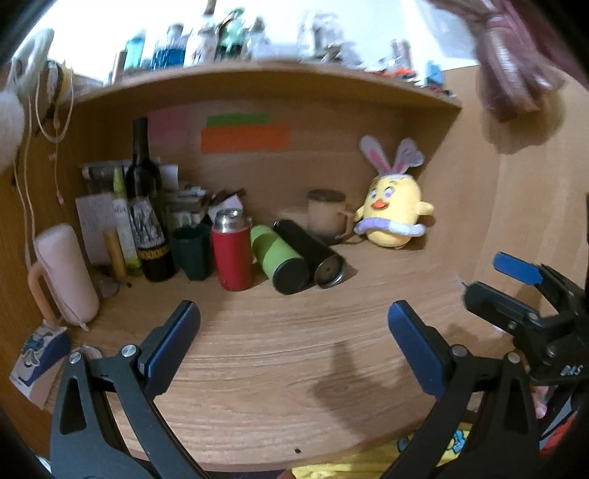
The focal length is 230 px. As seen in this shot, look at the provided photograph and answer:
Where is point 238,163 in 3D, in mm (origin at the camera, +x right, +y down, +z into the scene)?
(-131, -177, 497)

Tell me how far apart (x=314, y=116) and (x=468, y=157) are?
0.36 m

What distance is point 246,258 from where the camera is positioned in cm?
35.0

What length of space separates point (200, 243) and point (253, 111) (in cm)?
32.2

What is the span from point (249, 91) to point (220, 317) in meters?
0.42

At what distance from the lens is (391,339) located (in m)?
0.27

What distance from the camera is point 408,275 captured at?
409mm

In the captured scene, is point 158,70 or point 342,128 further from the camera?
point 342,128

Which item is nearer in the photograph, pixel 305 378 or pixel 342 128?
pixel 305 378

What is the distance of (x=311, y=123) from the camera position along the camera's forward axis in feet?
1.60

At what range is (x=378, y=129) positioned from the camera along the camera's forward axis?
0.52 meters

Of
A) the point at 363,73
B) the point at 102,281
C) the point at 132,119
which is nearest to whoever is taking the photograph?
the point at 363,73

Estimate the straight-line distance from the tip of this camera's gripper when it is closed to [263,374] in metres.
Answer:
0.15

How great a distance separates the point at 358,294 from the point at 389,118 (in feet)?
1.53

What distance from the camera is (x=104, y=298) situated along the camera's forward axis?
0.29m

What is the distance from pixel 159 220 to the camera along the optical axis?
335 mm

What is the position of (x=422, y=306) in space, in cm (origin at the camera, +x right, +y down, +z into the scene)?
(21.2, 11.3, 32.3)

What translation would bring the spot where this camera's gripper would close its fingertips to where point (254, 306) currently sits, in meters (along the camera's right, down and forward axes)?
(-0.060, 0.068, 0.199)

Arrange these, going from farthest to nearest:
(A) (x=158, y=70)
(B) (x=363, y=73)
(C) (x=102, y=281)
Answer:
(C) (x=102, y=281) > (B) (x=363, y=73) > (A) (x=158, y=70)

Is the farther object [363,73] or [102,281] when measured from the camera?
[102,281]

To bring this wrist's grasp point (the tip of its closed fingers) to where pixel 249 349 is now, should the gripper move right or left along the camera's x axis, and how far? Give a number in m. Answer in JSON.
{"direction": "left", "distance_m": 0.056}

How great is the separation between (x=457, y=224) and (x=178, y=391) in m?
0.55

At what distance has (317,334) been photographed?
0.923 feet

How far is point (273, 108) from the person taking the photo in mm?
457

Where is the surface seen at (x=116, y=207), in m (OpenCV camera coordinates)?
(-0.329, -0.057, 0.318)

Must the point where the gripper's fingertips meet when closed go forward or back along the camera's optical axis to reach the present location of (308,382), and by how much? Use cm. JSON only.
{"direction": "forward", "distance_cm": 8.1}

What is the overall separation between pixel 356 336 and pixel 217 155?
0.46 m
